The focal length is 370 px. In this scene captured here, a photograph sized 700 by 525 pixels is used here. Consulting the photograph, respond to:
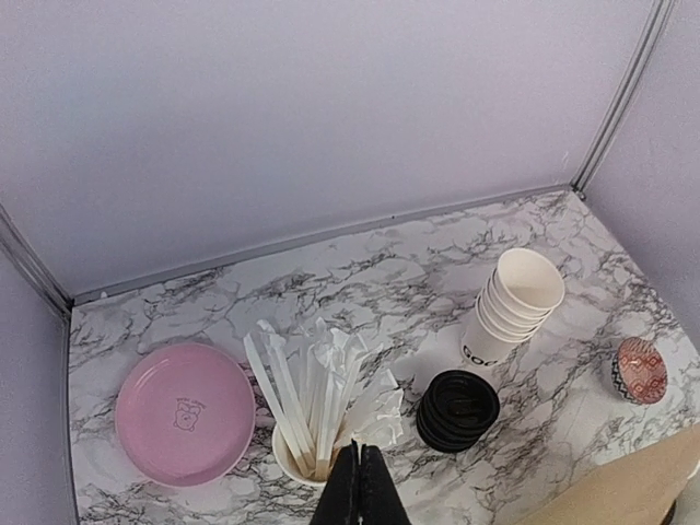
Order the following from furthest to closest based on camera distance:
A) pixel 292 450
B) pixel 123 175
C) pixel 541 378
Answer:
1. pixel 541 378
2. pixel 123 175
3. pixel 292 450

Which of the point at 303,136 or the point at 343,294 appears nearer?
the point at 303,136

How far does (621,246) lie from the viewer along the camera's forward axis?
27.34 inches

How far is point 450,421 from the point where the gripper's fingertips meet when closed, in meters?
0.321

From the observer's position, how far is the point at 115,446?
0.389 metres

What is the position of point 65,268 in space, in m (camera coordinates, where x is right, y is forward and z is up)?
(-0.490, 0.486, 0.003)

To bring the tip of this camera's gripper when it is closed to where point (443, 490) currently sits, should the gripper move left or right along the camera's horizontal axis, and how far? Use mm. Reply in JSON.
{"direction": "right", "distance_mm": 107}

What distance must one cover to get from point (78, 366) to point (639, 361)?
91.9cm

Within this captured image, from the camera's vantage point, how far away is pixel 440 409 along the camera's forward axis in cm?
38.8

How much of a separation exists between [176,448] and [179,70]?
18.35 inches

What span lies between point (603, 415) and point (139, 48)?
80.0cm

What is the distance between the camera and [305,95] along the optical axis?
0.447 meters

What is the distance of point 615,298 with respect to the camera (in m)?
0.600

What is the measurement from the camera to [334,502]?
66mm

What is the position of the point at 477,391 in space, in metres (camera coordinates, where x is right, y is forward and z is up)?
(0.148, 0.423, -0.149)

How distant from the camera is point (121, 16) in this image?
10.86 inches

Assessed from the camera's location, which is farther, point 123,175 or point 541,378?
point 541,378

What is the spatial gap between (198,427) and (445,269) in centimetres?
45.5

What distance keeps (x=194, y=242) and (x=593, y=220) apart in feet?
2.757

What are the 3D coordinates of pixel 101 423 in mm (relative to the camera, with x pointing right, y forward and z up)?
(-362, 404, -217)

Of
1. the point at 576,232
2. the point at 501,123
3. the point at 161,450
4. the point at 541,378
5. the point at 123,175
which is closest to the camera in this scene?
the point at 161,450

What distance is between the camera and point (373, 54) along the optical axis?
0.430 meters

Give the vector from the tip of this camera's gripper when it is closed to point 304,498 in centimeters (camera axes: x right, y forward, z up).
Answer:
(-6.4, 29.2, -22.2)

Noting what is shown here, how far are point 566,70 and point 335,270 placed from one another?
56.8 cm

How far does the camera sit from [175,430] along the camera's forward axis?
413mm

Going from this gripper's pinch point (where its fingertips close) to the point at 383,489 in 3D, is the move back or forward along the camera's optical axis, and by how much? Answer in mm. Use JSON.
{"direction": "back", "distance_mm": 23}

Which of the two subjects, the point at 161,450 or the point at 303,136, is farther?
the point at 303,136
